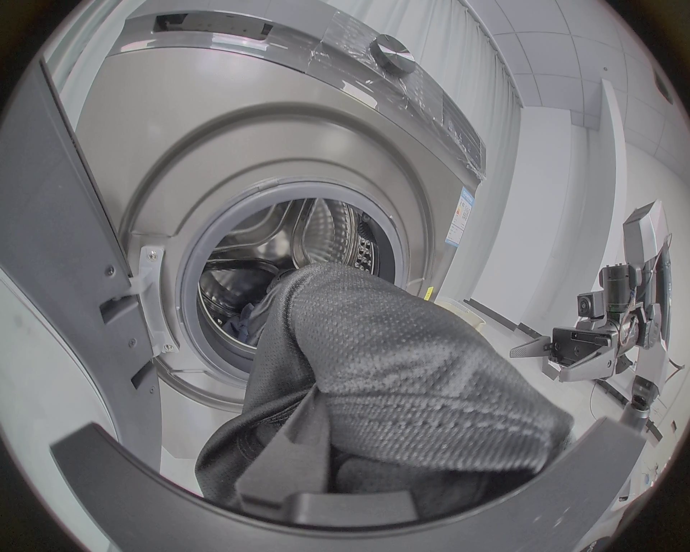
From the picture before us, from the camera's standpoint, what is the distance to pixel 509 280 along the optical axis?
1735 mm

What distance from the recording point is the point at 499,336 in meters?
1.438

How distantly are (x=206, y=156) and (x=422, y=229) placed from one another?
29.1 centimetres

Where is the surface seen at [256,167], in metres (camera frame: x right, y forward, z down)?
(-0.078, 0.143, -0.097)

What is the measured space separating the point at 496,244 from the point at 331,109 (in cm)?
256.4

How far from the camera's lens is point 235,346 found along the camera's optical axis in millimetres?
270

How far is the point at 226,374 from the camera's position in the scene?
21.5 centimetres

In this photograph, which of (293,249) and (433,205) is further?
(293,249)

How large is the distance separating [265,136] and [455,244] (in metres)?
0.366

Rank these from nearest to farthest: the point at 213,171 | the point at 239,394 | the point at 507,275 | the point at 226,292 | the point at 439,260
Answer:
1. the point at 213,171
2. the point at 239,394
3. the point at 439,260
4. the point at 226,292
5. the point at 507,275

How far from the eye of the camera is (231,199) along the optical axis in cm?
14.2

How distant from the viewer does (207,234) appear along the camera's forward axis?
0.141m

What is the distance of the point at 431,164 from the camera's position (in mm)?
224

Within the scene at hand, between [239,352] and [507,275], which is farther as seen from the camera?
[507,275]

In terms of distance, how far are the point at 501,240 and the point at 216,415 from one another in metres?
2.735

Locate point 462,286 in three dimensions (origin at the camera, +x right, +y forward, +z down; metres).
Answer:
(1.304, 1.832, 0.129)

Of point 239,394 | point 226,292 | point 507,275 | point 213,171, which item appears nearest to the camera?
point 213,171

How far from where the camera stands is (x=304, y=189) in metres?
0.166

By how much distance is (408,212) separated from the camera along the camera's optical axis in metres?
0.252

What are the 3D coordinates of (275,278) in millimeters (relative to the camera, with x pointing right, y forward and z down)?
(-160, 419, 7)

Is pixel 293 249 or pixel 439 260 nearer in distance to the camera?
pixel 439 260

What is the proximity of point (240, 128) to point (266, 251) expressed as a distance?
346 millimetres

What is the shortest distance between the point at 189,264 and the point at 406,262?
0.951 ft
